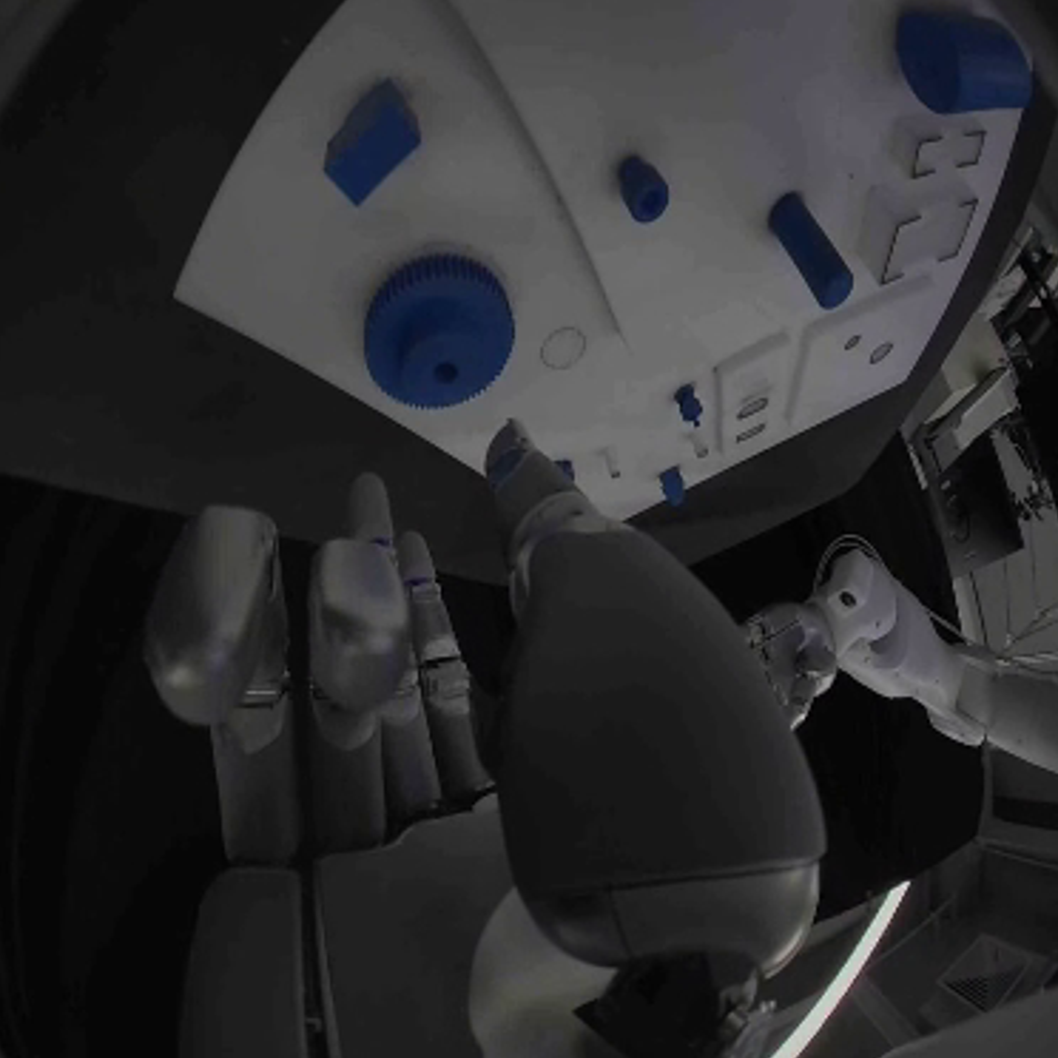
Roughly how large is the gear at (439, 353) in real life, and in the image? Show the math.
True size ≈ 5.1 cm
Edge pixels: (439, 254), (439, 408)
Apparent size = 408 − 254 = 154 px
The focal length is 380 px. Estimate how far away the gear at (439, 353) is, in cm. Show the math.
Distance from the camera = focal length × true size ÷ apparent size = 380 × 5.1 ÷ 154 = 12.6 cm
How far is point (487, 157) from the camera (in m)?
0.09
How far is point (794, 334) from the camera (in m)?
0.18
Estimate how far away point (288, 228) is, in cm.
8.8
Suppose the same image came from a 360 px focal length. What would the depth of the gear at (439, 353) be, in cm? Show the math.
Distance from the camera = focal length × true size ÷ apparent size = 360 × 5.1 ÷ 154 = 11.9 cm
